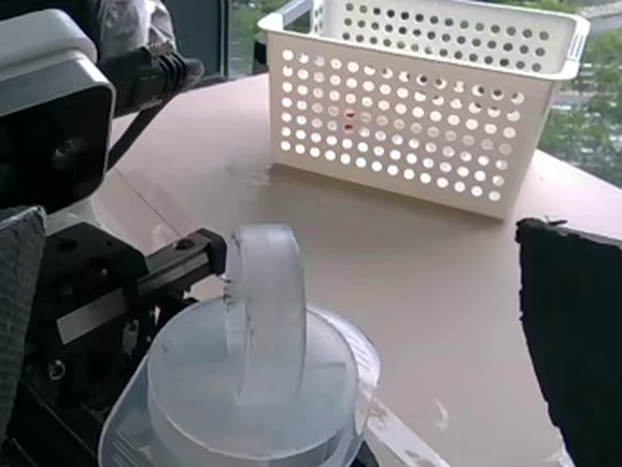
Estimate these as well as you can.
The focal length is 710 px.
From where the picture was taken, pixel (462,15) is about 27.7 inches away.
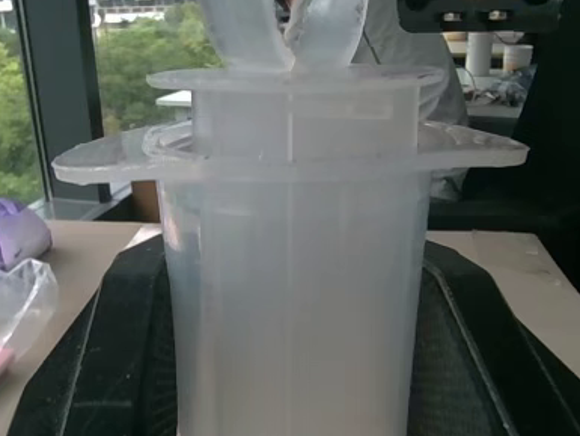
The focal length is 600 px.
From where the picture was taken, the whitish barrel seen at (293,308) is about 2.9 inches away.
